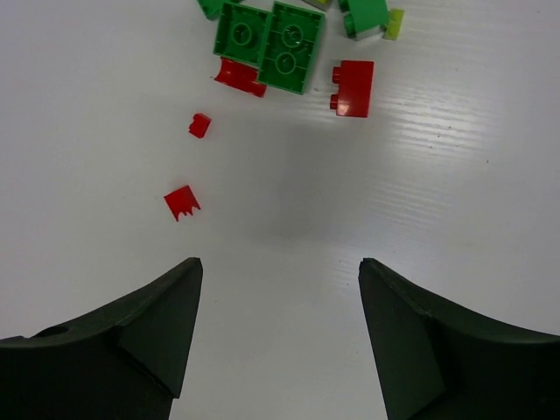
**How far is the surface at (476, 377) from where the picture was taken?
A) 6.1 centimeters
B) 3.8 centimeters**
A

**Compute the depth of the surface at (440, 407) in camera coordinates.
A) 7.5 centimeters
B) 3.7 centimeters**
A

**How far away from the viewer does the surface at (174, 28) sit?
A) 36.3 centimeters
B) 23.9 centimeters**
B

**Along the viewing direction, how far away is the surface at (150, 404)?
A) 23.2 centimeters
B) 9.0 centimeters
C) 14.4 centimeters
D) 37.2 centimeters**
B

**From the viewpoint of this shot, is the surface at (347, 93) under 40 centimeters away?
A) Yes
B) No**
A

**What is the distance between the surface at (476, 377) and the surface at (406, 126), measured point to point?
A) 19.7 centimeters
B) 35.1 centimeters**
A

